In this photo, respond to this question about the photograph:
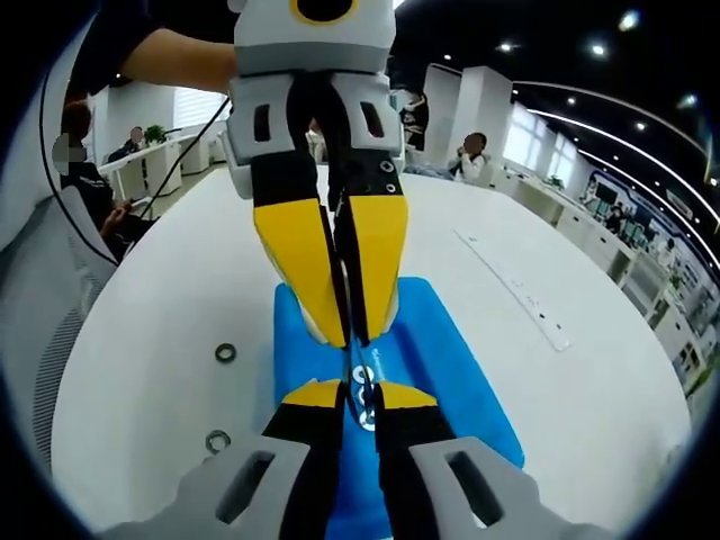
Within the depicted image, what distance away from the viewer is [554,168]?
12.855 ft

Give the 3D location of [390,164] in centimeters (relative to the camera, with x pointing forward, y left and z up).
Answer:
(8.2, -1.1, 4.1)

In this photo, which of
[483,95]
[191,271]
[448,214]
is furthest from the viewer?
[483,95]

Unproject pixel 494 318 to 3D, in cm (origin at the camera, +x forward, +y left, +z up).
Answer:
(24.5, -15.5, -5.1)

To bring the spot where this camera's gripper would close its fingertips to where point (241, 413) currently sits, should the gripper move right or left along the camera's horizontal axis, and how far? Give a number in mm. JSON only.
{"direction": "left", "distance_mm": 88}

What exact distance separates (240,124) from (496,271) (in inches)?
14.63

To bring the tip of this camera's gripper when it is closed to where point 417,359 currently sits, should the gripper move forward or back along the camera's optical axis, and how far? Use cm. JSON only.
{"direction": "forward", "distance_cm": 6.0}

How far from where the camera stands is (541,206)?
7.510ft

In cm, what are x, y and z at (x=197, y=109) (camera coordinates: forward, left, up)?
(279.3, 306.1, 308.3)

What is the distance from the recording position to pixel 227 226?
1.070 ft

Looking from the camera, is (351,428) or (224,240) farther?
(224,240)

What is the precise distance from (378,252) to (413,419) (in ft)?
0.193

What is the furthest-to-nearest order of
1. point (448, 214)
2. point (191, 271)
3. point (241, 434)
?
point (448, 214), point (191, 271), point (241, 434)

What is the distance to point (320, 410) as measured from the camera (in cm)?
7.6

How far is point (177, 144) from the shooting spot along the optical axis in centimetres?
220.0

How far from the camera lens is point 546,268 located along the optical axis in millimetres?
383

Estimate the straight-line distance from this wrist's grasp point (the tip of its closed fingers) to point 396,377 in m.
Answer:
0.056

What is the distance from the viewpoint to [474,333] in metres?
0.223

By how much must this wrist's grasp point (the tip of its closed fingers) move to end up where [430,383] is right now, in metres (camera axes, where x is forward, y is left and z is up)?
(0.042, -0.049, -0.023)

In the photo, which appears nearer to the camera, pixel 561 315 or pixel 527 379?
pixel 527 379

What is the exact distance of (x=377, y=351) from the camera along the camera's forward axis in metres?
0.192

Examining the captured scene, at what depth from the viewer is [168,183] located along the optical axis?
2.249 meters

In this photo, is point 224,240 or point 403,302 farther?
point 224,240

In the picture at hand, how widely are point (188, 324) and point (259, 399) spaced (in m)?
0.105

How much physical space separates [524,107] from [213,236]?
604.5 centimetres

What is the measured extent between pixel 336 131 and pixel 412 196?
20.20 inches

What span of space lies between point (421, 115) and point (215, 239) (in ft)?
8.205
